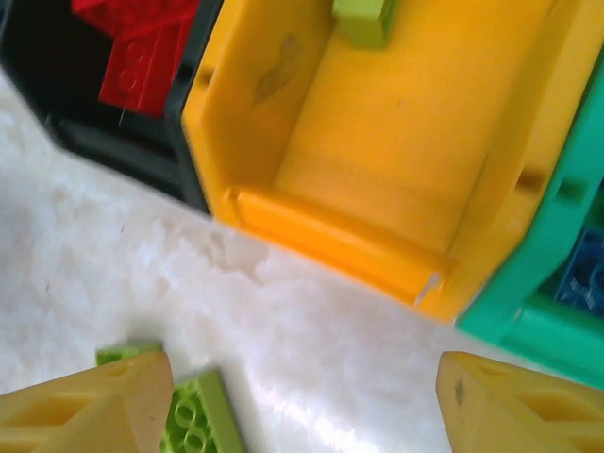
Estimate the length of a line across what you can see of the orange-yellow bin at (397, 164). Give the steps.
Real size ~ 12.1 cm
Edge pixels: (211, 38), (551, 172)
Size in pixels = sqrt((551 - 211)**2 + (172 - 38)**2) = 365 px
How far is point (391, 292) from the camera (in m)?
0.159
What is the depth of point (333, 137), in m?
0.199
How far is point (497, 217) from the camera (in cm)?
10.7
